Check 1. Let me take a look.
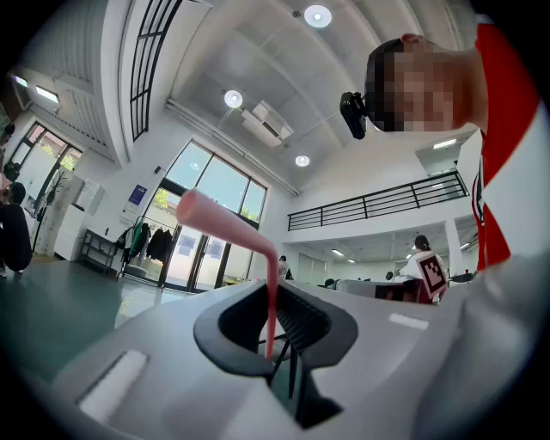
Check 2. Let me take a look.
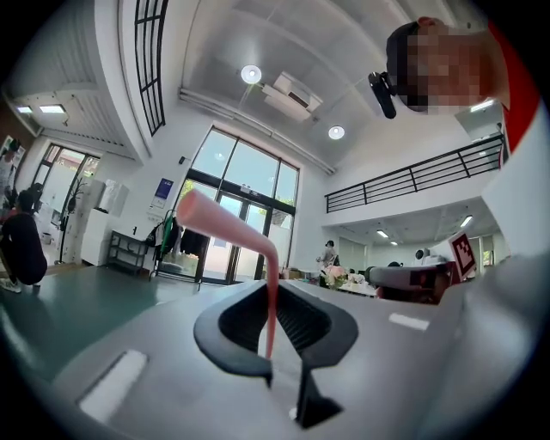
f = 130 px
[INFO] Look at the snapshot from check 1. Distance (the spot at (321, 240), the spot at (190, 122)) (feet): 18.6
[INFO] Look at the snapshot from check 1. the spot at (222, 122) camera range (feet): 11.6
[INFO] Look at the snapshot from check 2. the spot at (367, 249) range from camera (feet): 21.1
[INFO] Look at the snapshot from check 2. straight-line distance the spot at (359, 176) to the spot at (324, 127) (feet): 7.6
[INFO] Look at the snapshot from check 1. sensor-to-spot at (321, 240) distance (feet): 13.6
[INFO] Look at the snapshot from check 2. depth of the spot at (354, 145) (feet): 14.0
